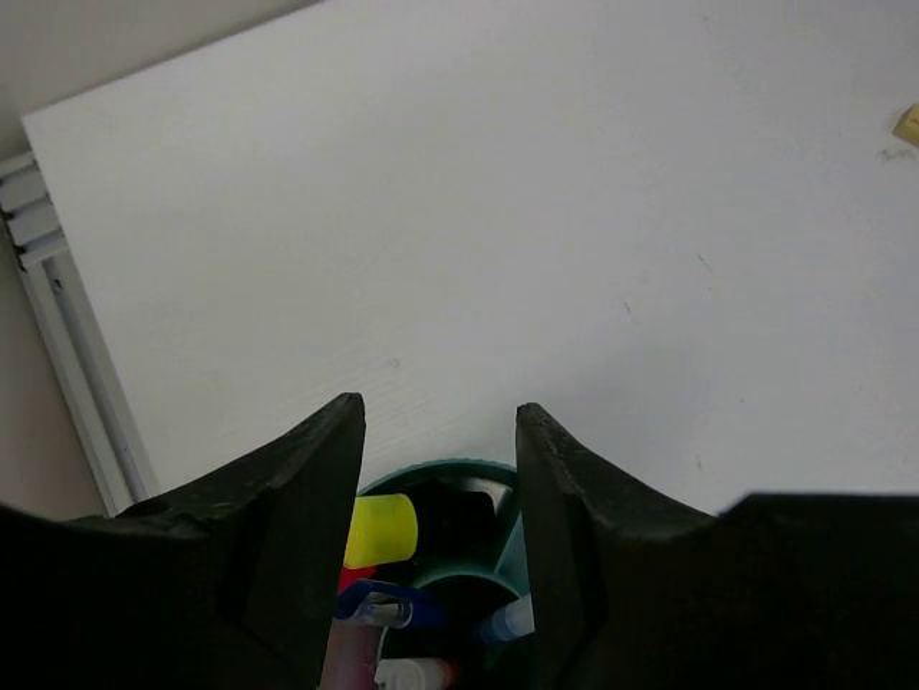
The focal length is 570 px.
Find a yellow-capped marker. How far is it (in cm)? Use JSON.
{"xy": [384, 521], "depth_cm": 21.9}
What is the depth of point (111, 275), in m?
0.362
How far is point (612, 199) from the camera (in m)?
0.387
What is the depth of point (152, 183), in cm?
38.1
